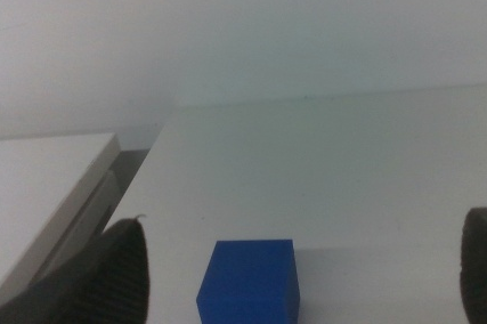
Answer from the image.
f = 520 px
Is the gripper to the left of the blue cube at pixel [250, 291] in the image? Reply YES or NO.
NO
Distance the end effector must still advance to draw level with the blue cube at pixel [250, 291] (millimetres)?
140 millimetres
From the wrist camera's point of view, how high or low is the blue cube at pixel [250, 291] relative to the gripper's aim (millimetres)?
down by 125 millimetres
